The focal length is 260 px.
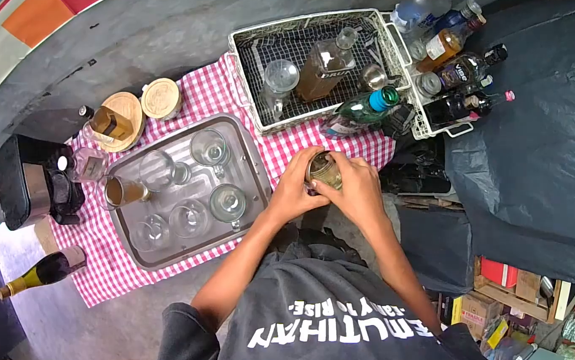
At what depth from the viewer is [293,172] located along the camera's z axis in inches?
17.23

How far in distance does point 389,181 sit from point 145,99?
1.06m

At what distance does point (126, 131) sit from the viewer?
53.3cm

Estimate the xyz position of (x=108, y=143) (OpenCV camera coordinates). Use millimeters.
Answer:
(-463, -97, 546)

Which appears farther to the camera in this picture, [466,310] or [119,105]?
[466,310]

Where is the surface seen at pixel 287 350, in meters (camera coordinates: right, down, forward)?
(-0.004, 0.163, 0.210)

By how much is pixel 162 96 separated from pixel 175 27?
174mm

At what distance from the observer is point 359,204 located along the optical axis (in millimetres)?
374

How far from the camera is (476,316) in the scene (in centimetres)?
84.1

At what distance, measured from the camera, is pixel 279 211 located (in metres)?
0.45

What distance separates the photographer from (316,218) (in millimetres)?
1323

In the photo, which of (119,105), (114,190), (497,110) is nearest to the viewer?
(114,190)

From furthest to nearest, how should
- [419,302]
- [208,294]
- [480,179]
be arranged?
[480,179] → [208,294] → [419,302]

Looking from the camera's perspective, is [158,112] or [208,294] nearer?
[208,294]

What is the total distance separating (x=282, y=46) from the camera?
2.008 feet

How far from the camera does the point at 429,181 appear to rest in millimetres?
955

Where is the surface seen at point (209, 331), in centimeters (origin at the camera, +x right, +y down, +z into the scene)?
(-11.4, 21.0, 30.8)

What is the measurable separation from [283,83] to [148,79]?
37.1cm

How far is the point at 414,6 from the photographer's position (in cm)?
48.7

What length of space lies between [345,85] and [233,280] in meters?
0.55

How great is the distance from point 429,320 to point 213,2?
689mm

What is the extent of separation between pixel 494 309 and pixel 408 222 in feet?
2.38

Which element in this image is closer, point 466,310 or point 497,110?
point 497,110
